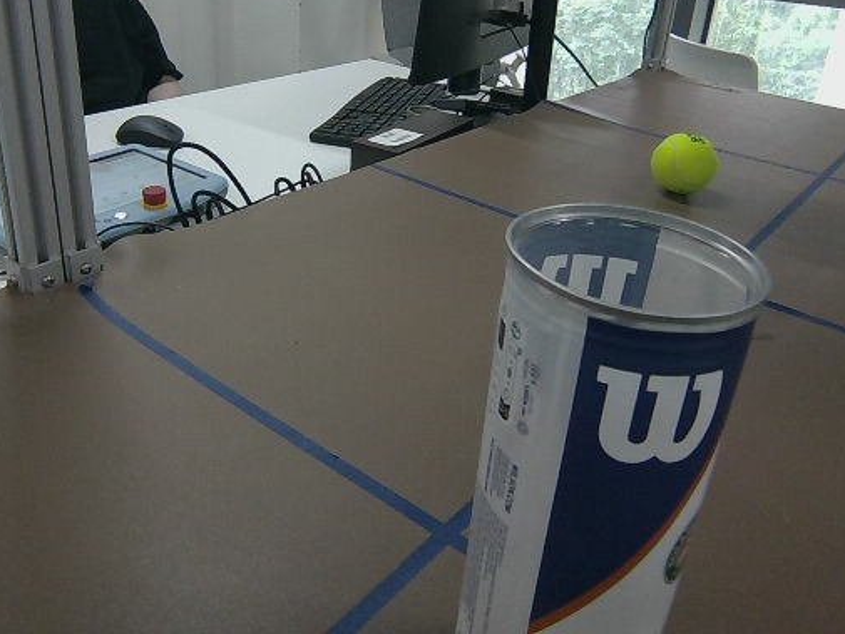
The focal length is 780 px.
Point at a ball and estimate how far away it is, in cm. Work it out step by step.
Location: (686, 158)
Edges: (662, 185), (707, 140)
Size in pixels = sqrt((707 - 662)**2 + (185 - 140)**2) = 64 px
Real size ~ 6.7 cm
Distance from the camera = focal length * real size / size in pixels = 780 * 6.7 / 64 = 81.7 cm
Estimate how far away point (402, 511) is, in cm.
42.2
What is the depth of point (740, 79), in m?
2.02
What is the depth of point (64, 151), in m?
0.58
